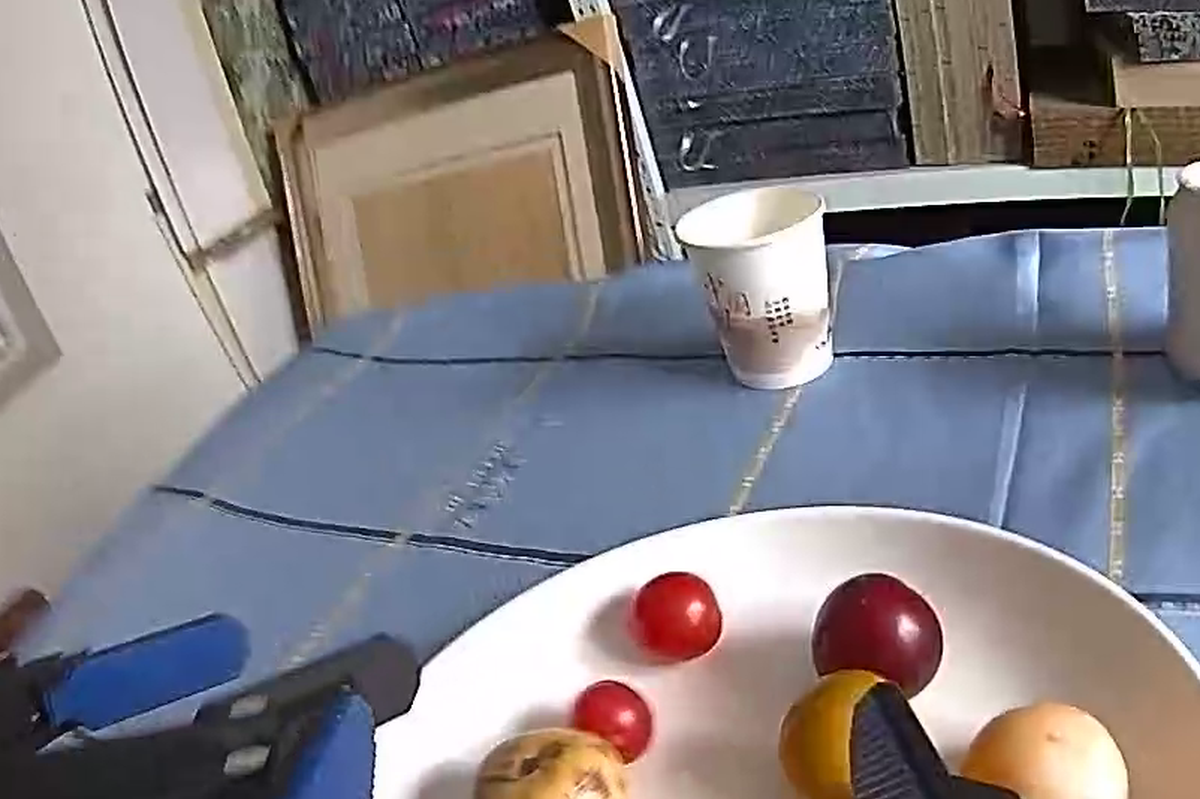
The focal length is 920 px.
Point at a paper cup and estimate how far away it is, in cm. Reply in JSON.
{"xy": [768, 286], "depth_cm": 41.7}
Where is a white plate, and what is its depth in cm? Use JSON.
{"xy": [1193, 732], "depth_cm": 19.8}
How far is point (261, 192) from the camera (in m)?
1.52
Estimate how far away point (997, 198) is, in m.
1.17
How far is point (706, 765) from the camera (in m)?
0.27
